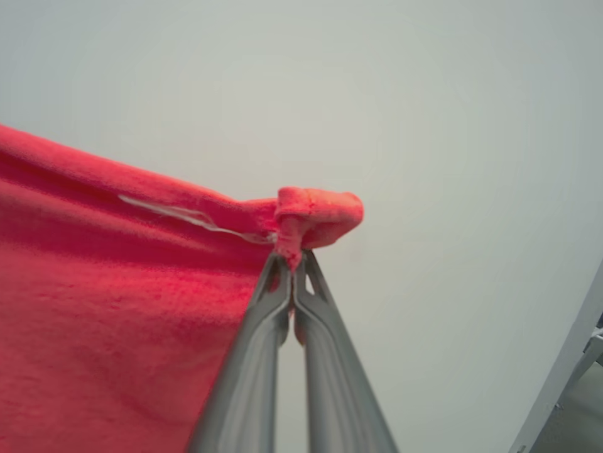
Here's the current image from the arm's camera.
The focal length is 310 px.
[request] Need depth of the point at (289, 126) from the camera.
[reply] In camera coordinates, the point at (289, 126) has a depth of 32.3 centimeters.
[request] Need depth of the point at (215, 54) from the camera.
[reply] In camera coordinates, the point at (215, 54) has a depth of 30.6 centimeters.
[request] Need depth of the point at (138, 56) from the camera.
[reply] In camera coordinates, the point at (138, 56) has a depth of 31.1 centimeters.
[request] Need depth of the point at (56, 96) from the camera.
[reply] In camera coordinates, the point at (56, 96) has a depth of 32.7 centimeters.
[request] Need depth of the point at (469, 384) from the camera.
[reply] In camera coordinates, the point at (469, 384) has a depth of 40.2 centimeters.
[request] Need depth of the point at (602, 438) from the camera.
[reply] In camera coordinates, the point at (602, 438) has a depth of 110.0 centimeters.
